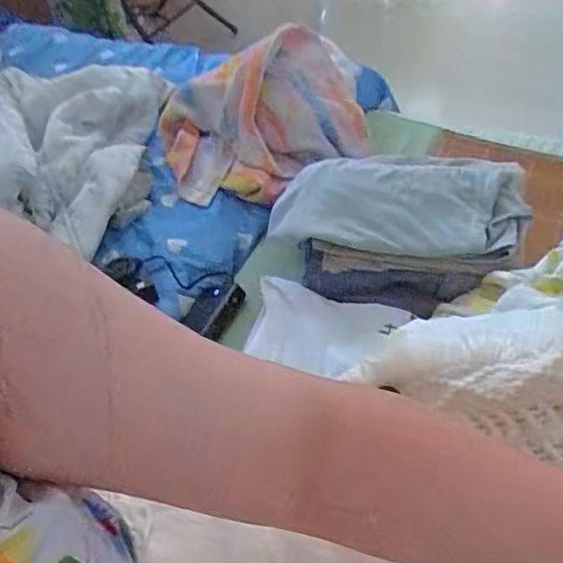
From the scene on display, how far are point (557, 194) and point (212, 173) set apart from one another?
22.29 inches

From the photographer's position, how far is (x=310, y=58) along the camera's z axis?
0.99 metres

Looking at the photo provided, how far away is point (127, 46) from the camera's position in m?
1.48

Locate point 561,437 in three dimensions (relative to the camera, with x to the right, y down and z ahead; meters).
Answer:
(0.186, 0.103, 0.397)

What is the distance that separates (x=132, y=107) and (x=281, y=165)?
0.33 m

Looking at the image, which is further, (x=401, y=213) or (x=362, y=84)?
(x=362, y=84)

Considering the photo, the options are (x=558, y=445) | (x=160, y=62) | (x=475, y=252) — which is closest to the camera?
(x=558, y=445)

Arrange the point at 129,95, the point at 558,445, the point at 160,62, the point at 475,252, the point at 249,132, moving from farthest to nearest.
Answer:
the point at 160,62, the point at 129,95, the point at 249,132, the point at 475,252, the point at 558,445

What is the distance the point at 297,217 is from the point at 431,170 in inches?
7.07

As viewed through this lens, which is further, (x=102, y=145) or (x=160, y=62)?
(x=160, y=62)

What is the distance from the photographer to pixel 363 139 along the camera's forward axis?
3.318 feet

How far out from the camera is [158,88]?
3.910ft

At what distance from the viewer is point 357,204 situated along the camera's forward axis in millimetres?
758

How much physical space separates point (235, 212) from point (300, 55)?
264 millimetres

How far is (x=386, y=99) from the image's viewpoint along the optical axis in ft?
3.86

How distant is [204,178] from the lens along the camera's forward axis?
3.360ft

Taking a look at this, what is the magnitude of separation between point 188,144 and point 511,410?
77.8 centimetres

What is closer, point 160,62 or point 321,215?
point 321,215

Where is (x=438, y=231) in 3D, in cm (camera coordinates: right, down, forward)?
(18.6, -5.9, 72.2)

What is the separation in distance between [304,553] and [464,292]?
16.82 inches

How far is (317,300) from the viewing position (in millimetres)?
782

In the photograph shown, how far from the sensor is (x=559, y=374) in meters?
0.38

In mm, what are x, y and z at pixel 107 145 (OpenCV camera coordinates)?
(-297, -232, 1062)
